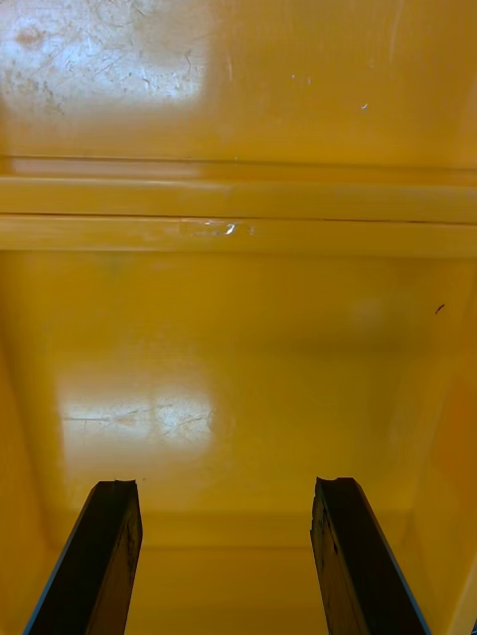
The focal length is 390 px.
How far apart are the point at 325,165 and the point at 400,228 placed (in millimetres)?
69

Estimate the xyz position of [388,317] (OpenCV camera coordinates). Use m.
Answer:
(0.101, 0.006, 0.248)

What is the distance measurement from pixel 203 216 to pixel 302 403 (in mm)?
162

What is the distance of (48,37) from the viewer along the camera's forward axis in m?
0.189

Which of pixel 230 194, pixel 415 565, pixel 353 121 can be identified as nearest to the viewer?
pixel 230 194

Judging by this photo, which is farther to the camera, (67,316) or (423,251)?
(67,316)

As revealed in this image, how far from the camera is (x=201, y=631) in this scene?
0.294 m

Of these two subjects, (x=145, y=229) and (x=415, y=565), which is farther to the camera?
(x=415, y=565)

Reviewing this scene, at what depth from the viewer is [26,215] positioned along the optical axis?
0.165 metres

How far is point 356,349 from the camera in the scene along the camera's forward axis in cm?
25.5

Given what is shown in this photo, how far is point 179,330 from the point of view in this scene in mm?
248

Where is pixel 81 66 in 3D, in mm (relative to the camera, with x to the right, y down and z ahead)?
(-74, -121, 194)

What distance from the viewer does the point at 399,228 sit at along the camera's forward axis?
164 millimetres

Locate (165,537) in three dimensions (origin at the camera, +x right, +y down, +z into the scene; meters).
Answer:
(-0.052, 0.188, 0.316)

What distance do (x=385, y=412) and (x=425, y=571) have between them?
143 mm

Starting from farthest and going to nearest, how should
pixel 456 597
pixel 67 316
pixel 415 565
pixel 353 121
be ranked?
pixel 415 565, pixel 456 597, pixel 67 316, pixel 353 121

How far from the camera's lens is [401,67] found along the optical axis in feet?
0.645

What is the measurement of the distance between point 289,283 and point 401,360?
9.6cm

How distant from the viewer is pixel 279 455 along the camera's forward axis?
0.287 metres

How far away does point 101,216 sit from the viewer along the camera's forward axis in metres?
0.164

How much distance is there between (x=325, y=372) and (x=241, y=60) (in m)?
0.190

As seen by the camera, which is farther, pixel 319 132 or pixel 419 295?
pixel 419 295

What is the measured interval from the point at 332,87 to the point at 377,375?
17.8 centimetres
